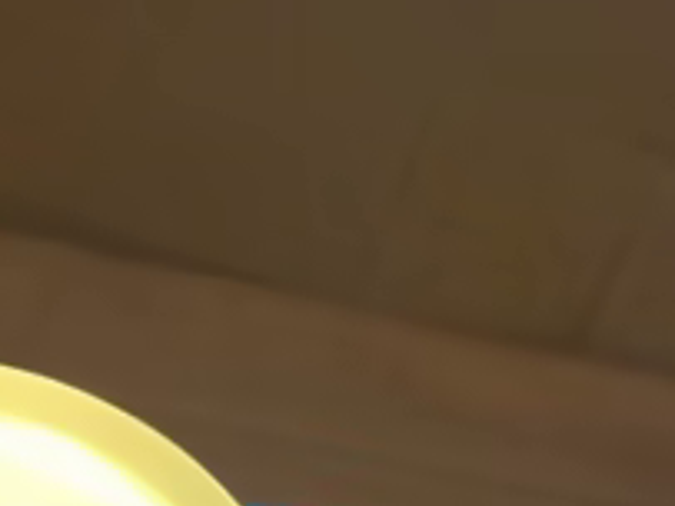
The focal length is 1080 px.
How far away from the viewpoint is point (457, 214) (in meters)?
0.648

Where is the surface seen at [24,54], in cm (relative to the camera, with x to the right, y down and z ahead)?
(-16.5, -10.6, 56.6)

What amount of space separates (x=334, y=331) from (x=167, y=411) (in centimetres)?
15.8

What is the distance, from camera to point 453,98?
61.6 centimetres

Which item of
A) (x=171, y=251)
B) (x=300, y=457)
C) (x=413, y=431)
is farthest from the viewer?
(x=171, y=251)

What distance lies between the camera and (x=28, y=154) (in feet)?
1.934

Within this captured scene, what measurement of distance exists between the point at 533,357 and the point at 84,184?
279 millimetres

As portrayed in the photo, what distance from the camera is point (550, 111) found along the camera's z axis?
0.631 metres

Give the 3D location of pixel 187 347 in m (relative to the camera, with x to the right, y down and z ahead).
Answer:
(-0.074, 0.047, 0.537)

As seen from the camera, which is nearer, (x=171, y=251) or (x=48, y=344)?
(x=48, y=344)

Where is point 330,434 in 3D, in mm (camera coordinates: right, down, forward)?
(-4, 83, 505)

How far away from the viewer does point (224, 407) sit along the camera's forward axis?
1.620 ft

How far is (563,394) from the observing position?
0.637 metres

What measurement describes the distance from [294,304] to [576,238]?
0.543ft

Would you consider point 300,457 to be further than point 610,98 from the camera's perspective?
No

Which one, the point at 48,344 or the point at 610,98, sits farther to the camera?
the point at 610,98

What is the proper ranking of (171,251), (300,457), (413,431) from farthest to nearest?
(171,251) → (413,431) → (300,457)

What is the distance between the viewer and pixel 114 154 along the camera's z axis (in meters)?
0.597

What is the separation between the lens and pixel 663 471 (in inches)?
23.24

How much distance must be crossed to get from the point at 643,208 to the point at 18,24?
0.361m

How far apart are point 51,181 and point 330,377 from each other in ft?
0.627

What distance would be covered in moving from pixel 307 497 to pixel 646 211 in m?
0.308

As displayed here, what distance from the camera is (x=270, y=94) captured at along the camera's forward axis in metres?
0.598
